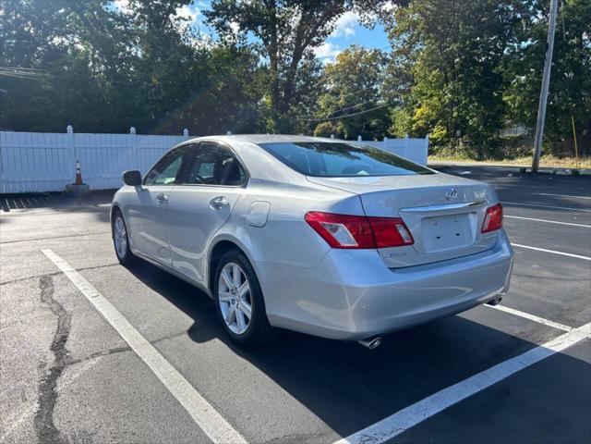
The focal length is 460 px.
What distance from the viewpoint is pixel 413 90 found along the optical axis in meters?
41.7

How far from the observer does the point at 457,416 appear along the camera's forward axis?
8.71 ft

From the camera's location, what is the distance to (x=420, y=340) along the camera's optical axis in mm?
3701

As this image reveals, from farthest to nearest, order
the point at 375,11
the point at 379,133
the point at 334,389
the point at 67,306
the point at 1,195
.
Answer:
the point at 379,133 > the point at 375,11 > the point at 1,195 > the point at 67,306 > the point at 334,389

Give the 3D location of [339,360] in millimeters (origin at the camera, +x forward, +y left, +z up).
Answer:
(3379, -320, -1007)

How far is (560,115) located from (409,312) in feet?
106

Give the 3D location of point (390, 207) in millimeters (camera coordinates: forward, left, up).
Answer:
(2814, -575, 87)

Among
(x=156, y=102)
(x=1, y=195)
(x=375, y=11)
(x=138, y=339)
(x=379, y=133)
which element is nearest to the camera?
(x=138, y=339)

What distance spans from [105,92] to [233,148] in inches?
663

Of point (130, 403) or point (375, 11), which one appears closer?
point (130, 403)

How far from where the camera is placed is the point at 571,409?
2734mm

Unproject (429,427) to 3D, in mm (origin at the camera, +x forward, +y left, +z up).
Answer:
(2555, -741, -1133)

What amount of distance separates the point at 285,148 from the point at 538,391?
2.48 metres

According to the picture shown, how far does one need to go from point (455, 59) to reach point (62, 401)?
1431 inches

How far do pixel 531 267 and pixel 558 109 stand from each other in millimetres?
28063

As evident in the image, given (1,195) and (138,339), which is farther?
(1,195)

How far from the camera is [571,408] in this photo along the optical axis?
2.74 meters

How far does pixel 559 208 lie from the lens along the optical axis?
11047mm

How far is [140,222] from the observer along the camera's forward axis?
16.2 ft

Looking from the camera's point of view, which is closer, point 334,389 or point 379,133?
point 334,389

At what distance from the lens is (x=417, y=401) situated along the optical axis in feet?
9.27

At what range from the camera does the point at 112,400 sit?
2.81 m

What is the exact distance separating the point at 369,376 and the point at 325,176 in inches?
55.7
